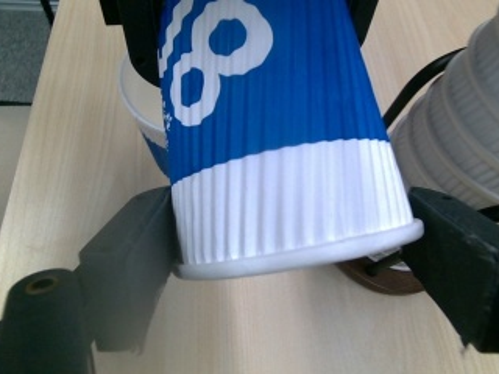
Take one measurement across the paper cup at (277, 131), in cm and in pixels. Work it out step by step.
Real size ~ 5.4 cm
Edges: (169, 141), (380, 122)
Apparent size = sqrt((380 - 169)**2 + (141 - 122)**2) = 212 px
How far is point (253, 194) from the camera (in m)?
0.077
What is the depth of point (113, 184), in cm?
24.5
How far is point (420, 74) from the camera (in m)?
0.159
